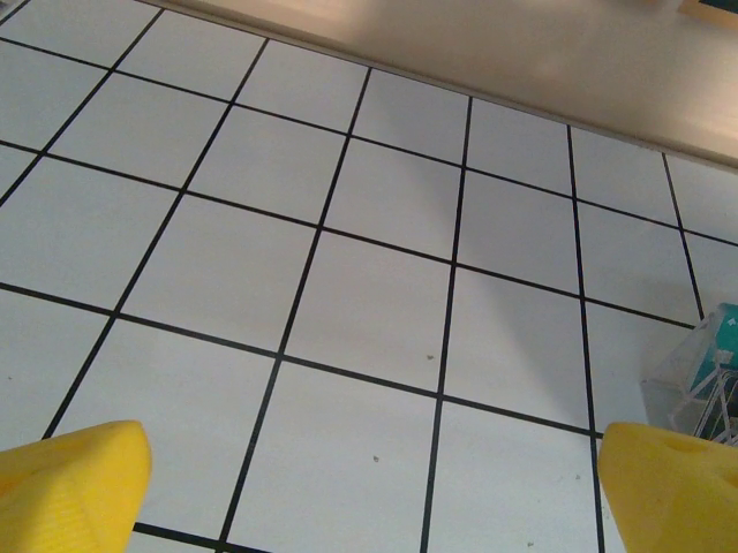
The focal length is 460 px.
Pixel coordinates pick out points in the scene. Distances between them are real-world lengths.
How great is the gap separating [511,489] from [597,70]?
15.20 inches

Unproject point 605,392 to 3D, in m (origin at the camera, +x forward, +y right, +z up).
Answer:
(0.299, 0.158, -0.075)

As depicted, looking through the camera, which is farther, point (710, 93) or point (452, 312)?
point (710, 93)

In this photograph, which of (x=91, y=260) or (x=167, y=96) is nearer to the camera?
(x=91, y=260)

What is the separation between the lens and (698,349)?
27.1cm

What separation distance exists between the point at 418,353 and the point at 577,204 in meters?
0.208

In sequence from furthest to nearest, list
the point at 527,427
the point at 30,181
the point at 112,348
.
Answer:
the point at 30,181 > the point at 527,427 > the point at 112,348

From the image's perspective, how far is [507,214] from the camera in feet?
1.198

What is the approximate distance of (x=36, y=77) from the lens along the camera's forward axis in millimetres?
349

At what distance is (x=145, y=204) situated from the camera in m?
0.308

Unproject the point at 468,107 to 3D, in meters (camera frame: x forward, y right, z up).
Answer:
(0.426, 0.095, 0.161)

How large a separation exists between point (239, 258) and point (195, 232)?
0.036m

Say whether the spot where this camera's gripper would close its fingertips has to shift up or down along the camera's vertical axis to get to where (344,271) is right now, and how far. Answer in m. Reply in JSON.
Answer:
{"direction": "up", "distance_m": 0.039}

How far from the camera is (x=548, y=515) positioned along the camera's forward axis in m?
0.252

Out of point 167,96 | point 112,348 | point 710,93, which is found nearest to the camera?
point 112,348

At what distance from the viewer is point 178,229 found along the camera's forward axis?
0.992 feet

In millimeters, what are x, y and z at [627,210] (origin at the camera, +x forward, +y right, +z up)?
(394, 227, 60)

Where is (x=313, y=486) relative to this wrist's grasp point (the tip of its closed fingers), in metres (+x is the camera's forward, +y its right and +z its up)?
(0.145, -0.030, -0.075)

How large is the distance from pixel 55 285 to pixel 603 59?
47.9 cm

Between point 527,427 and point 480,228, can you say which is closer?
point 527,427

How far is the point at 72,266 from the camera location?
276mm

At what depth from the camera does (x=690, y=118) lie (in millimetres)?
450

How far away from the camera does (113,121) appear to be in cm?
34.0

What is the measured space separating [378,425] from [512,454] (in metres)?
0.081

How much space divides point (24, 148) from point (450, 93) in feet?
1.145

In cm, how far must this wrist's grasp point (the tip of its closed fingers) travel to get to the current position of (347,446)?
16.9

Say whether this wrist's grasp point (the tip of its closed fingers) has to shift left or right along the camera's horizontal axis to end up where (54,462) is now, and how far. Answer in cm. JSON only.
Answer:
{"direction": "left", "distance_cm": 5.1}
